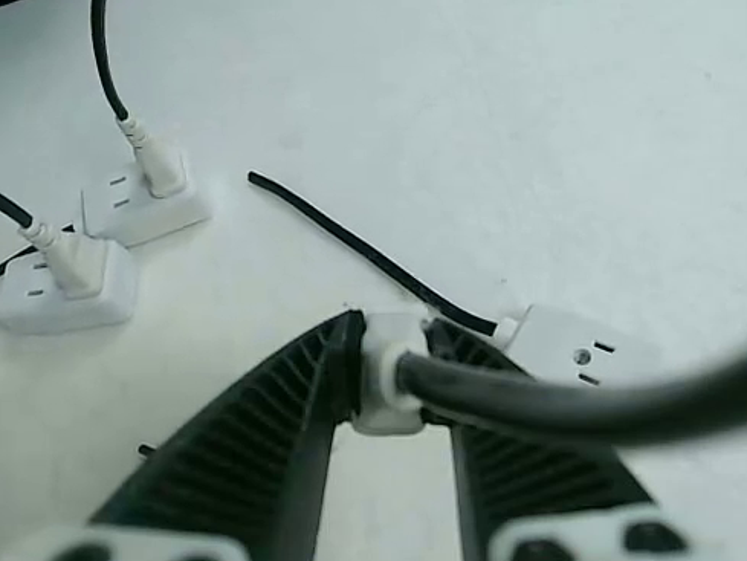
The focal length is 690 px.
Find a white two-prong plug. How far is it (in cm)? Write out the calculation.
Position in the image: (77, 283)
Edges: (6, 272), (133, 304)
Span in the image = √((133 - 6)² + (304 - 272)²) = 131 px
True span ≈ 5.1 cm
Depth = focal length × true span / span in the image = 690 × 5.1 / 131 = 26.9 cm
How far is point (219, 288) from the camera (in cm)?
27.9
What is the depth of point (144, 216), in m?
0.279
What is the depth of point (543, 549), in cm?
7.5
